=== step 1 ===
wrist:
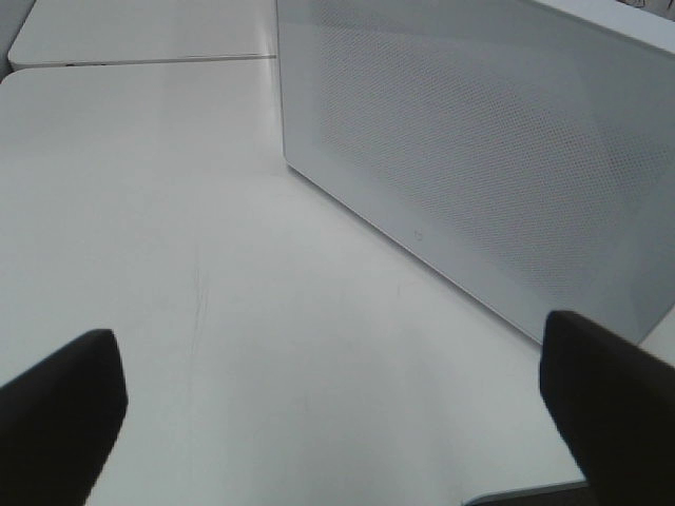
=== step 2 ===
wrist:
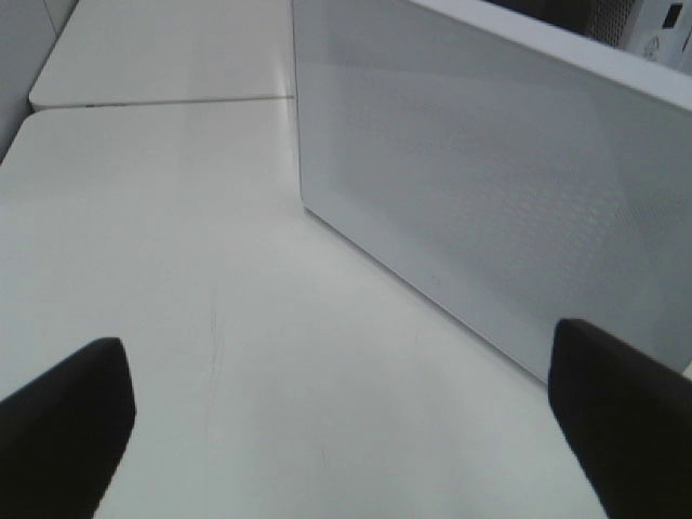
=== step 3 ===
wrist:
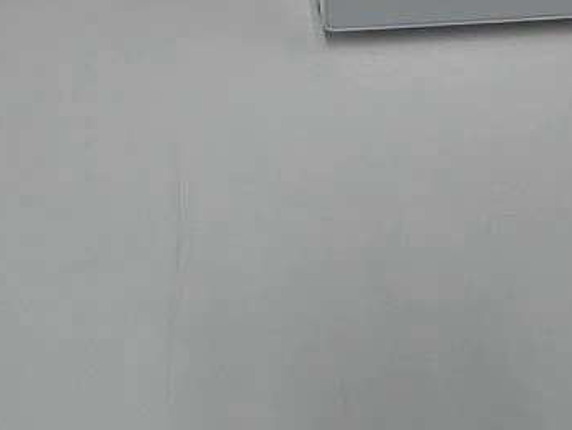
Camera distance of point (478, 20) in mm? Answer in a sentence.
That's 530 millimeters.

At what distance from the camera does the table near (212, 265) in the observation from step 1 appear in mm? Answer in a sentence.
Its depth is about 456 millimeters.

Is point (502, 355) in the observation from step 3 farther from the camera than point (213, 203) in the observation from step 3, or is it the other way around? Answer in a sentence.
Point (213, 203) in the observation from step 3 is deeper.

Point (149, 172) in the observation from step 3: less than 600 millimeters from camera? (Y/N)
Y

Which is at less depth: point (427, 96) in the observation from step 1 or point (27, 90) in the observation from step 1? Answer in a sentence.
Point (427, 96) in the observation from step 1 is nearer the lens.

